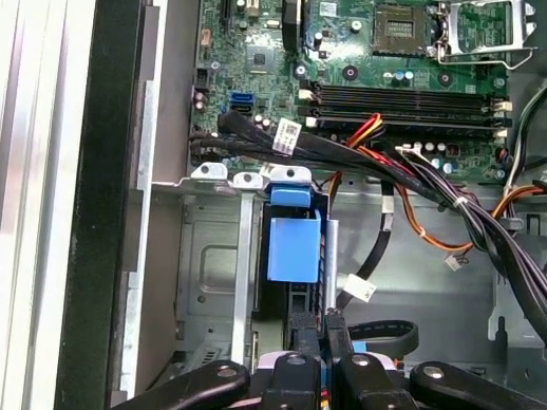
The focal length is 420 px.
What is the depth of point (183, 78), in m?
0.298
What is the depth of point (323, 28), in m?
0.328
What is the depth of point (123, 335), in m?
0.159
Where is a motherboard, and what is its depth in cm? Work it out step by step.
Position in the image: (343, 15)
Opposite edges: (200, 23), (508, 47)
Apparent size = √((508 - 200)² + (47 - 23)²) = 309 px
Real size ≈ 23.5 cm
Depth = focal length · real size / apparent size = 420 · 23.5 / 309 = 31.9 cm
